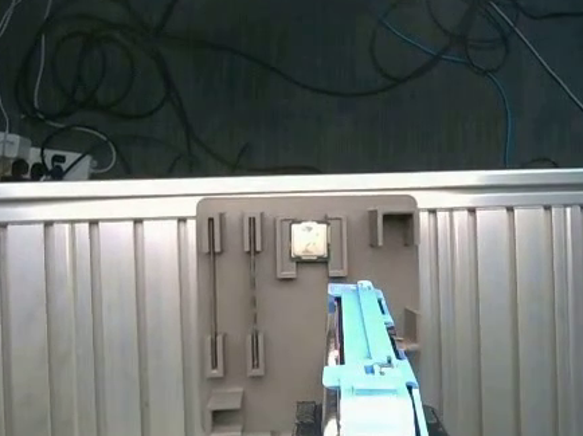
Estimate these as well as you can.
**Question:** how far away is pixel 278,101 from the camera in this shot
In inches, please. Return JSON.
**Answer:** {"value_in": 51.9}

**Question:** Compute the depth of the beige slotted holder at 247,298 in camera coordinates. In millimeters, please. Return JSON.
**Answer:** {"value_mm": 491}

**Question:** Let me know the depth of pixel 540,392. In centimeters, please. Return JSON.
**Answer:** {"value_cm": 50.4}

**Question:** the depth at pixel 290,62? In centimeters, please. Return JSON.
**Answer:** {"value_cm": 132.0}

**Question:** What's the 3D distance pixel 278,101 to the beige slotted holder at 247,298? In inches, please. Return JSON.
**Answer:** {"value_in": 35.5}

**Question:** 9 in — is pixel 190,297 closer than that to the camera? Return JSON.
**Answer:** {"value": false}

